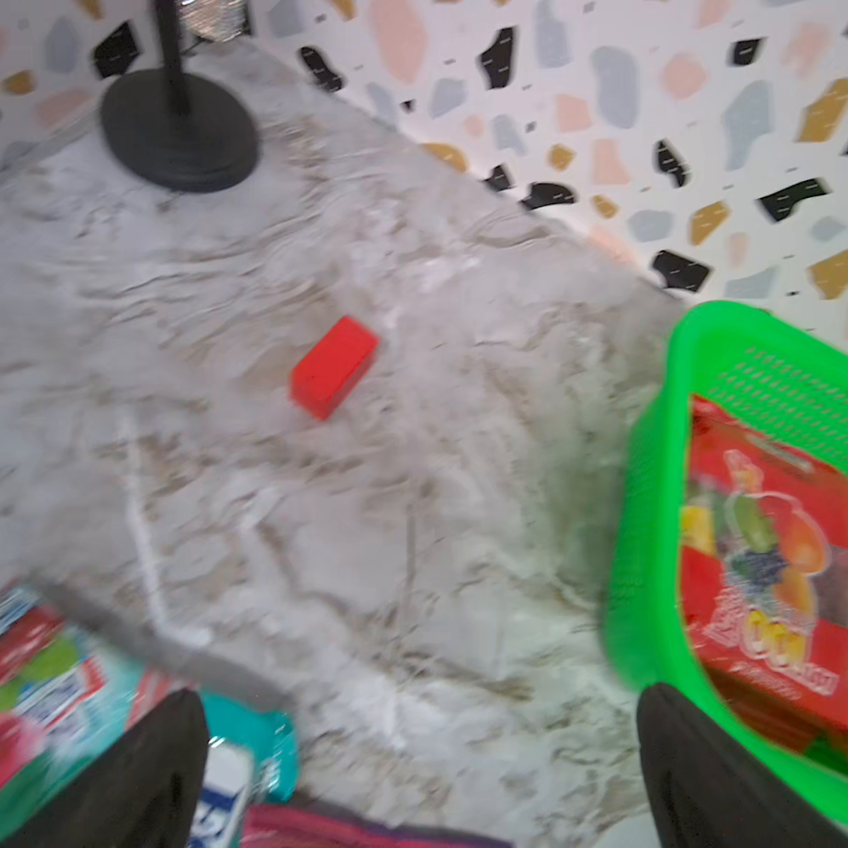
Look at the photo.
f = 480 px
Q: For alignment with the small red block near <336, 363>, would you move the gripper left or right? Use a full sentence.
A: In the photo, the small red block near <336, 363> is found to the left of the gripper.
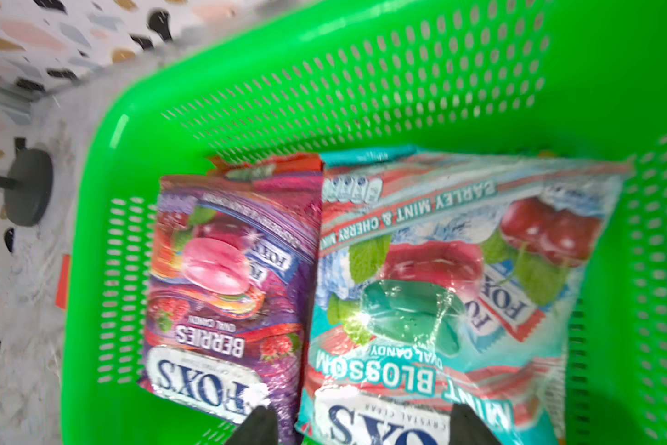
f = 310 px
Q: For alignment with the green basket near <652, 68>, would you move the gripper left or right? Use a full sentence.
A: In the photo, the green basket near <652, 68> is found to the right of the gripper.
